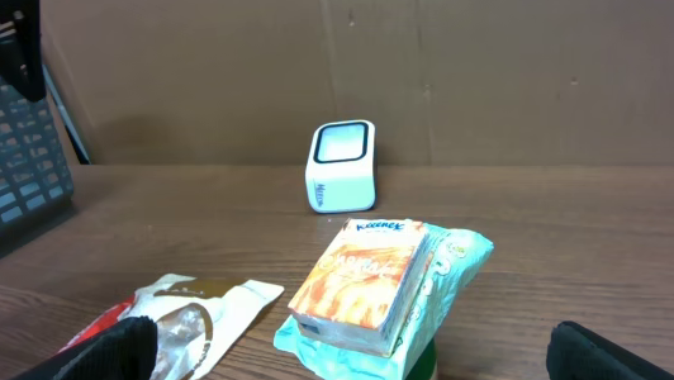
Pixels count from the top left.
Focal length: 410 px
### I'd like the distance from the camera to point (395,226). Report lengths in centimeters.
23.7 centimeters

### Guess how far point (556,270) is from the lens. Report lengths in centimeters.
37.3 centimeters

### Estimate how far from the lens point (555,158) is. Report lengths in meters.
0.564 meters

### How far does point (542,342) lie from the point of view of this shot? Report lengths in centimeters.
30.5 centimeters

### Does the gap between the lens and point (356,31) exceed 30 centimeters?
yep

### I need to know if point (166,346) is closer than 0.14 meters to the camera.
nope

